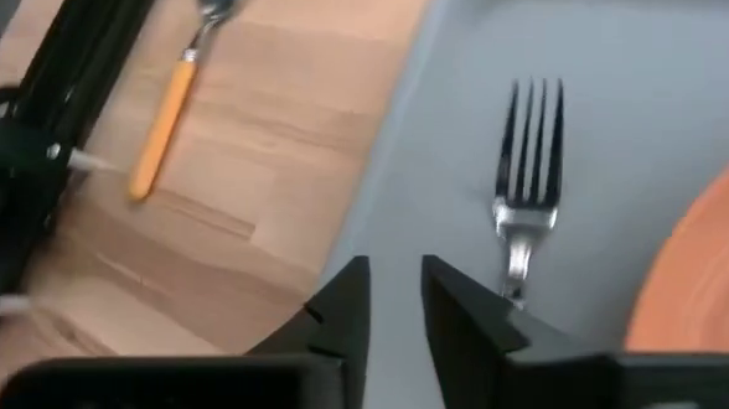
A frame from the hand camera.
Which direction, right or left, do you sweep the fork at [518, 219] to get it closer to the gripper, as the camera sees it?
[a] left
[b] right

a

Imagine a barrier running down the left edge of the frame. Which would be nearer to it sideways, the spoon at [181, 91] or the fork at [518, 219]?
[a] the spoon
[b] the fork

a

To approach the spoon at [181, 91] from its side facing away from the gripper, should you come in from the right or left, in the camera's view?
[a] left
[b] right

a

